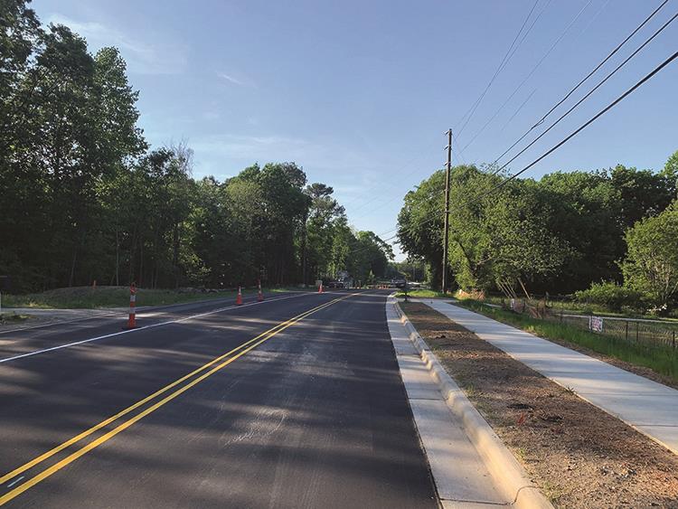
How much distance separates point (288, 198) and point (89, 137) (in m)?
36.1

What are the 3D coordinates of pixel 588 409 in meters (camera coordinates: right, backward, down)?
(3.36, -6.71, 2.09)

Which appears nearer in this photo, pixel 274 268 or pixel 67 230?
pixel 67 230

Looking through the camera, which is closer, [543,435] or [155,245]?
[543,435]

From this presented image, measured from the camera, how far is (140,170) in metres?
38.7

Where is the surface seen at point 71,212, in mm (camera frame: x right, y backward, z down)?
(-18011, -33500, -2804)

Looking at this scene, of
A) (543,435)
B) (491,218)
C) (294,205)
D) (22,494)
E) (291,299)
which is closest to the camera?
(22,494)

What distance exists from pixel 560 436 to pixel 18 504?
516cm

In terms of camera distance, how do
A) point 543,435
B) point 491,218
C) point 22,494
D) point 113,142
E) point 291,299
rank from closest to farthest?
point 22,494
point 543,435
point 291,299
point 113,142
point 491,218

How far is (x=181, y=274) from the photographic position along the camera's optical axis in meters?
51.1

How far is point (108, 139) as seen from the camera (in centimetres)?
3559

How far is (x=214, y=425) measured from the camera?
19.4 ft

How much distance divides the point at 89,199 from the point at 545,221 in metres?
38.1

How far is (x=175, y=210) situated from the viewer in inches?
1549

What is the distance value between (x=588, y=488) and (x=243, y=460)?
308 cm

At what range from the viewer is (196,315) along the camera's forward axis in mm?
18297

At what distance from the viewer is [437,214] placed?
53344 mm

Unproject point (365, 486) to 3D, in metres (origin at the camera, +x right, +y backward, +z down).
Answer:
(0.24, -4.43, 2.07)

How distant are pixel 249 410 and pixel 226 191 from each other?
53.4 meters

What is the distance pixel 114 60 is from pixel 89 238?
14250mm

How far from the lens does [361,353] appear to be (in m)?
11.7

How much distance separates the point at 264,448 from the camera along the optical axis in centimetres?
523

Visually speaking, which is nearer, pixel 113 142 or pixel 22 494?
pixel 22 494
